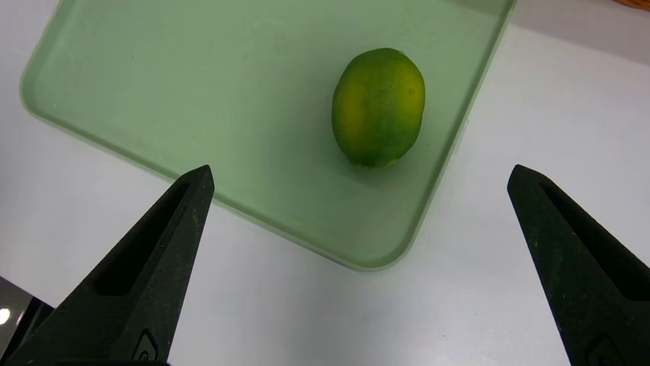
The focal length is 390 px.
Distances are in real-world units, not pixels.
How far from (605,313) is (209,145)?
11.91 inches

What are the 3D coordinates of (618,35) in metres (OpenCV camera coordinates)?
(0.223, -0.112, 0.295)

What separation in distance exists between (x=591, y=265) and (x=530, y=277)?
0.22 metres

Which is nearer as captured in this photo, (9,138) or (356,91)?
(356,91)

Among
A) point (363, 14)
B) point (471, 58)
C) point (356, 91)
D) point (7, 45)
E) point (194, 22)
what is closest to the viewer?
point (356, 91)

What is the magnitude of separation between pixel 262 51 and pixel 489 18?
18.7 cm

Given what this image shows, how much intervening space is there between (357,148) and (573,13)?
0.686 ft

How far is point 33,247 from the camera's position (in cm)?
34.2

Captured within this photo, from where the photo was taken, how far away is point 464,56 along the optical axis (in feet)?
1.01

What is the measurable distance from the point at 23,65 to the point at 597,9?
1.668 feet

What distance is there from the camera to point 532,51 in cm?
30.2

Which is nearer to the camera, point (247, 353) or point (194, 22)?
point (247, 353)

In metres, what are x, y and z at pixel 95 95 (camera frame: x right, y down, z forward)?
(-0.210, -0.080, 0.355)

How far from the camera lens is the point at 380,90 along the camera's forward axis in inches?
9.73

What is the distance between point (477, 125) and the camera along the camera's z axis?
29.9 centimetres

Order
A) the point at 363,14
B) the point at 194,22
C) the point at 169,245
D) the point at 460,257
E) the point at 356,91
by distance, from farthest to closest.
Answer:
the point at 194,22, the point at 363,14, the point at 460,257, the point at 356,91, the point at 169,245

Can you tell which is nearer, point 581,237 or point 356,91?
point 581,237

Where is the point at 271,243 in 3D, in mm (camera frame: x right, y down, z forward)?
(-42, 48, 308)

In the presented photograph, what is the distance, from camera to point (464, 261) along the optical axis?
0.930 ft

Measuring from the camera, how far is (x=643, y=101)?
0.930ft

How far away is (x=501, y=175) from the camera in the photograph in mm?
290

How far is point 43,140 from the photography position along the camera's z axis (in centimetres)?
35.8

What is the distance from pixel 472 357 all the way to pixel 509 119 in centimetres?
17.9
